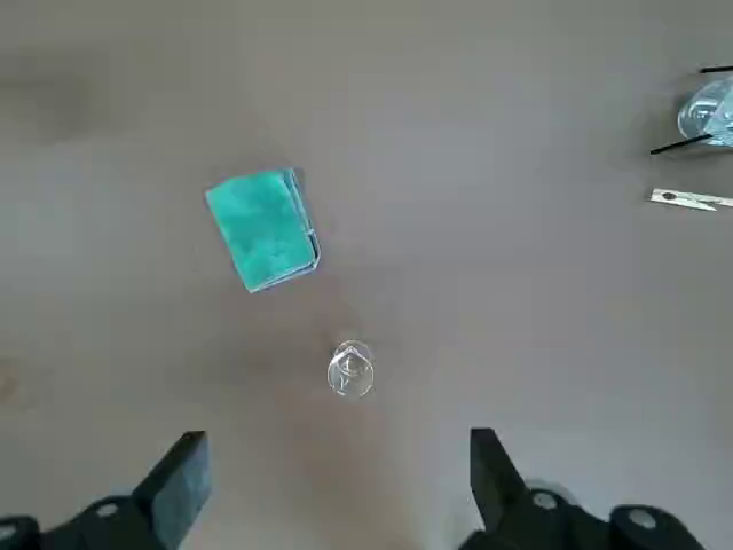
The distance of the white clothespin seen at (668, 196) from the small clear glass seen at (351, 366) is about 49.2cm.
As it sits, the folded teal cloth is 2.6cm tall.
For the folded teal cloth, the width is 11.5cm.
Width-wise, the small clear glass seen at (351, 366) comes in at 6.2cm.
